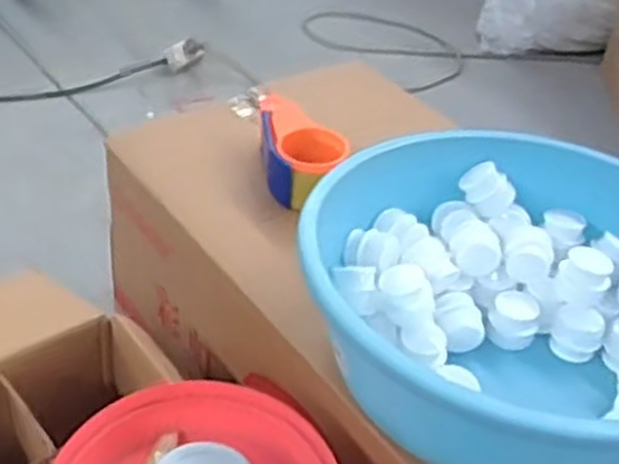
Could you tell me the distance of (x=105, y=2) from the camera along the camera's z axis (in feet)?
6.86

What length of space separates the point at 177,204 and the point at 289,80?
0.36 m

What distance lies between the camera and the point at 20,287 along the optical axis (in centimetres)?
91.7

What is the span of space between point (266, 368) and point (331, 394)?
10.6 centimetres

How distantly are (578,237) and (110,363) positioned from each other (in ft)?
1.57

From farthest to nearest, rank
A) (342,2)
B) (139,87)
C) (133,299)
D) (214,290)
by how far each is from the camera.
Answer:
(342,2) → (139,87) → (133,299) → (214,290)

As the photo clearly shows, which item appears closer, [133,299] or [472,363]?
[472,363]

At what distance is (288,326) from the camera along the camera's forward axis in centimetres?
78.5

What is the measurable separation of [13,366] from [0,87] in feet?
3.36

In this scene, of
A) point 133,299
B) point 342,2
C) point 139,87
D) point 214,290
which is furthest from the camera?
point 342,2

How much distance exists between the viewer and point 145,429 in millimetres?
696

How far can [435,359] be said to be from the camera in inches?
28.81

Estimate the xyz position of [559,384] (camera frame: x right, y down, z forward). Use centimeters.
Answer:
(22.0, 13.5, 77.5)

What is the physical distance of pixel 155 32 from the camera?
2087 millimetres

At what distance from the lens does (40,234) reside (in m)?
1.29

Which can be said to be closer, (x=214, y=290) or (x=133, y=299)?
(x=214, y=290)

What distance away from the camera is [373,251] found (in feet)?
2.53

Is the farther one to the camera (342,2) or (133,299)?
(342,2)

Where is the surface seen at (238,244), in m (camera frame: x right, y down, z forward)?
(-0.075, 0.013, 0.868)

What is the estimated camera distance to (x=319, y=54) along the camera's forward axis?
197.4 centimetres

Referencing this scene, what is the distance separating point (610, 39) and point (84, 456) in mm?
1566

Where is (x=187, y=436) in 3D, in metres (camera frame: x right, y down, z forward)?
(-0.104, 0.175, 0.718)

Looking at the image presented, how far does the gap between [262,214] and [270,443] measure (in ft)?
0.93
